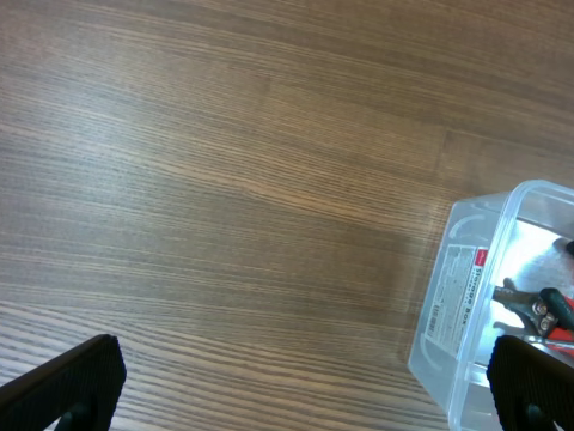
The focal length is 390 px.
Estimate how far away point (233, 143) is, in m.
0.32
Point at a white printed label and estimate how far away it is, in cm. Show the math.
Pixel: (460, 267)
Edges: (441, 347), (468, 246)
Apparent span = √((468 − 441)² + (347 − 246)²) = 105 px
Physical span ≈ 7.8 cm
Depth = focal length × physical span / apparent span = 390 × 7.8 / 105 = 29.0 cm
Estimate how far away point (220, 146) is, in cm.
32.1
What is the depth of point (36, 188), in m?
0.30
